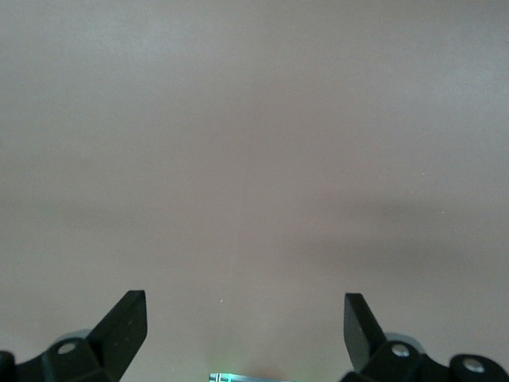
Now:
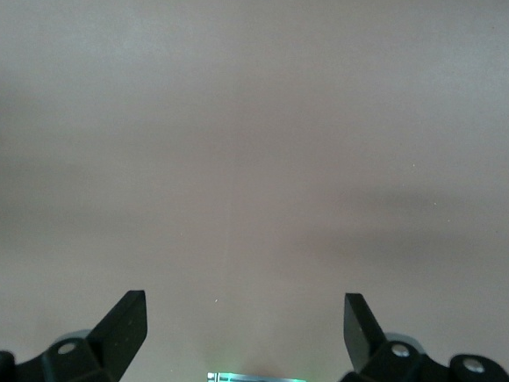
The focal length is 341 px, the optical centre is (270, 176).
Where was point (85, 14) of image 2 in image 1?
[107, 11]
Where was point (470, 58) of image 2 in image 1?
[483, 71]
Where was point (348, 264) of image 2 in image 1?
[354, 269]
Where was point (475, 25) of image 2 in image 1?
[489, 39]
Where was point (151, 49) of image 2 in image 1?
[170, 48]
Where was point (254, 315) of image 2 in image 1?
[258, 317]
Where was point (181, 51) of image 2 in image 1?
[199, 51]
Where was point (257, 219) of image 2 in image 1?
[266, 220]
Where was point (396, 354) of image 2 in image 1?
on the gripper
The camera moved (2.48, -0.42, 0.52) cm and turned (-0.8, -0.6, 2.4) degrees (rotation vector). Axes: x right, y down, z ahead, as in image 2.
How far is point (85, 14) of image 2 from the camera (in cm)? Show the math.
Same point in image 1: (107, 11)
Lens distortion: small
With the camera's turn undone = (107, 11) rotated by (0.8, 0.6, -2.4) degrees = (103, 13)
Disparity in x = 103 − 85 = 18 px
Pixels from centre = 103 − 270 = -167 px
Depth = (focal length × move right − pixels from centre × move ahead) ÷ disparity = (341 × 2.48 − (-167) × 0.52) ÷ 18 = (845.68 − (-86.84)) ÷ 18 = 932.52 ÷ 18 = 51.8 cm
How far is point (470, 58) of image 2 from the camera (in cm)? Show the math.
Same point in image 1: (483, 71)
Lens distortion: small
With the camera's turn undone = (483, 71) rotated by (0.8, 0.6, -2.4) degrees = (484, 56)
Disparity in x = 484 − 470 = 14 px
Pixels from centre = 484 − 270 = 214 px
Depth = (focal length × move right − pixels from centre × move ahead) ÷ disparity = (341 × 2.48 − 214 × 0.52) ÷ 14 = (845.68 − 111.28) ÷ 14 = 734.4 ÷ 14 = 52.5 cm
